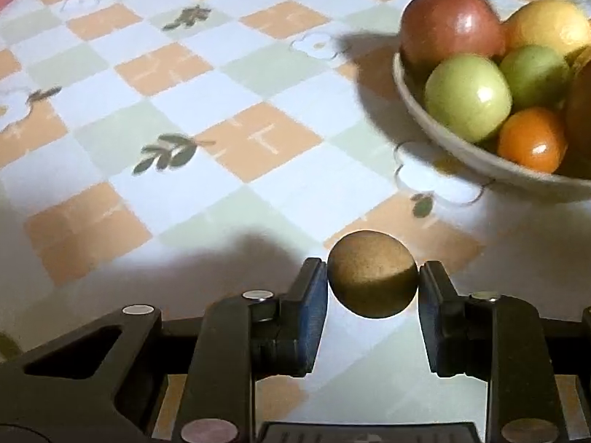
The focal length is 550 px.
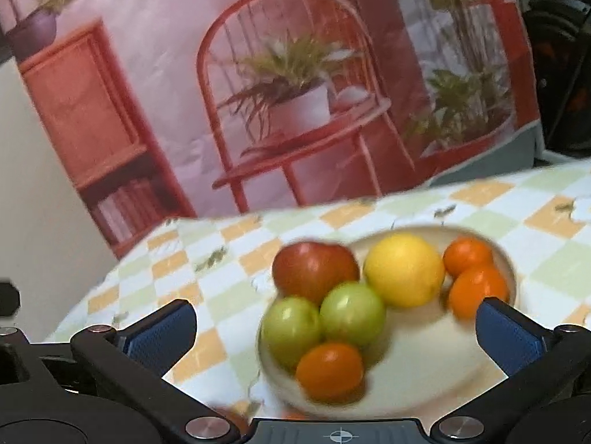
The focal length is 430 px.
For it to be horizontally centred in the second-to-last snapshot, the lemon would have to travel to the left.
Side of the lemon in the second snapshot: right.
